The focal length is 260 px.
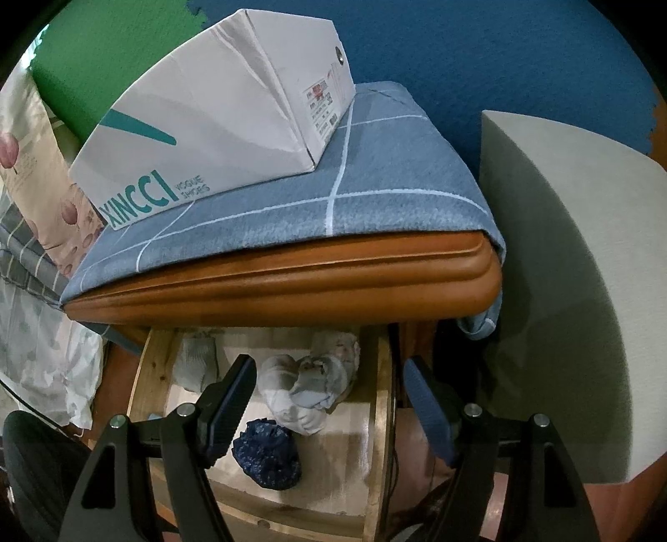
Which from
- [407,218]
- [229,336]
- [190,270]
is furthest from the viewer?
[229,336]

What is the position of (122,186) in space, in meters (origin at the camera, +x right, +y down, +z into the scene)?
(-0.202, -0.099, 0.172)

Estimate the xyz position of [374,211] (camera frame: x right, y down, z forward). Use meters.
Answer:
(0.018, -0.031, 0.098)

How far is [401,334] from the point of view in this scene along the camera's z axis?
0.20 m

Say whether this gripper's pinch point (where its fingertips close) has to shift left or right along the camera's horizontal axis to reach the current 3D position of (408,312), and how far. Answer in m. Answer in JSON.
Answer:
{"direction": "right", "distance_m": 0.031}

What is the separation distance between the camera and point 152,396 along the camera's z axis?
31.0cm

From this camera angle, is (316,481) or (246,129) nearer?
(246,129)

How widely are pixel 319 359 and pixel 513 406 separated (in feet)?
0.72

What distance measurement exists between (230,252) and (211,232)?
16 mm

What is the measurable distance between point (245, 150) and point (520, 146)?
253mm

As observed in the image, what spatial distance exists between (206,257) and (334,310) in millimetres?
72

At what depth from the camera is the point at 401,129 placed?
160mm

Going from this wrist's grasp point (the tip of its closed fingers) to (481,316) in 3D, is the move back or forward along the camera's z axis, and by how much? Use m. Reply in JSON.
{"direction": "forward", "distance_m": 0.048}

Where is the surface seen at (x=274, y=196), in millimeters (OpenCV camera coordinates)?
(-30, -51, 132)

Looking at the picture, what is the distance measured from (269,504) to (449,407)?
0.28 m

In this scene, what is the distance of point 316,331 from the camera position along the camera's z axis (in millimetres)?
343

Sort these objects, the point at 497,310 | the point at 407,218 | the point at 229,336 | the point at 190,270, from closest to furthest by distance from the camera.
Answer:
the point at 407,218
the point at 190,270
the point at 497,310
the point at 229,336

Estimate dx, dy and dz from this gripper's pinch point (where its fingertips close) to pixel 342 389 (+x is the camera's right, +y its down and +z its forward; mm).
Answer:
(11, 65, 116)

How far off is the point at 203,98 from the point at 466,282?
0.17m

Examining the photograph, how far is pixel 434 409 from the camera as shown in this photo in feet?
0.25

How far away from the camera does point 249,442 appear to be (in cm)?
23.0

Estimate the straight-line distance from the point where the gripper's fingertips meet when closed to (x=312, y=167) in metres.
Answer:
0.11

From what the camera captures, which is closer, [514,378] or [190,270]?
[190,270]

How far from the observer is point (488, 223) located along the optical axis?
0.09 meters

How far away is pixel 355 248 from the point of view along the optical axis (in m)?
0.10

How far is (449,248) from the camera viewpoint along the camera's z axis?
0.09 meters
